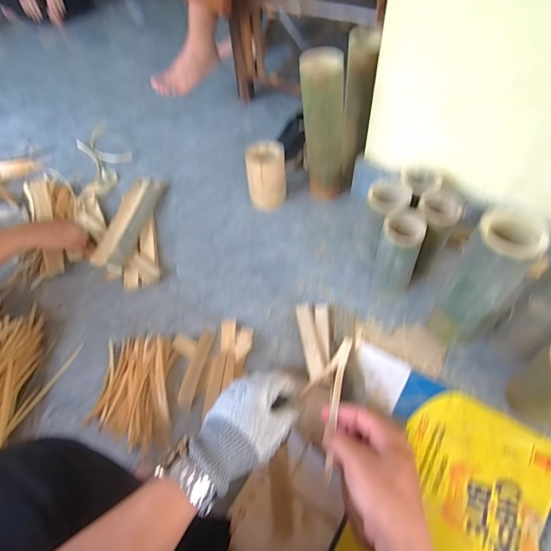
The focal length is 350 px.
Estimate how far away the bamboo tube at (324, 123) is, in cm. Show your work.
Edges: (322, 46), (322, 199)
Real size ≈ 34.7 cm
Size in pixels = 199 - 46 = 153 px
Distance = focal length × real size / size in pixels = 350 × 34.7 / 153 = 79.4 cm
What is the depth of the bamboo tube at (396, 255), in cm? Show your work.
Edges: (411, 208), (386, 290)
Real size ≈ 16.7 cm
Size in pixels = √((411 - 386)² + (290 - 208)²) = 86 px
Distance = focal length × real size / size in pixels = 350 × 16.7 / 86 = 68.0 cm
